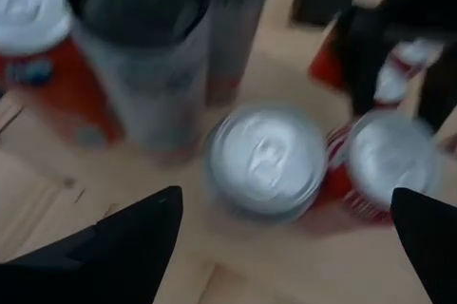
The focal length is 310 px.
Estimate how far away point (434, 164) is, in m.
0.17
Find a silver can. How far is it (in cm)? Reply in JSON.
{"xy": [141, 33], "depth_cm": 11.9}
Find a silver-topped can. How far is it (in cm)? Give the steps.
Location: (265, 142)
Edge pixels: (262, 106), (272, 224)
Apparent size = √((272 - 262)² + (224 - 106)²) = 118 px
True size ≈ 5.9 cm
Distance from the camera = focal length · true size / apparent size = 310 · 5.9 / 118 = 15.5 cm
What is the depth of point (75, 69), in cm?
15.5
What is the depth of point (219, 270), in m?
0.37
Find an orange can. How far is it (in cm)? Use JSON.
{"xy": [11, 13], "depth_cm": 14.3}
